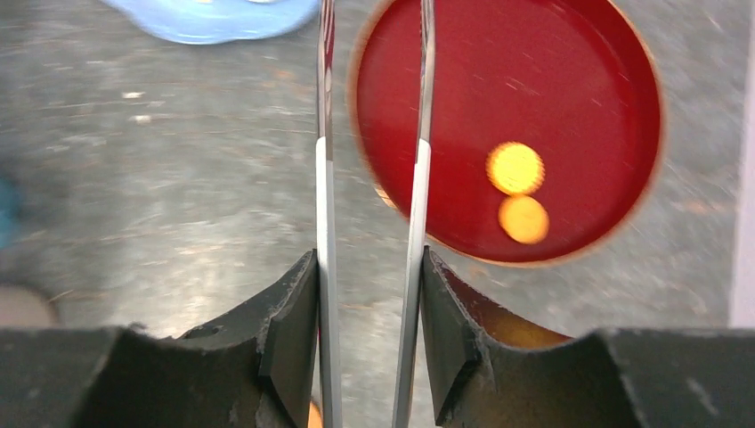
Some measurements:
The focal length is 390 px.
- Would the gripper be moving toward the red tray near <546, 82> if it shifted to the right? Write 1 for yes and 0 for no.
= 1
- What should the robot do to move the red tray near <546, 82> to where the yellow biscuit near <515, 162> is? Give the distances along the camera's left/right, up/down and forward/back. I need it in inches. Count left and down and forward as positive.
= +1.6, +3.3, -1.1
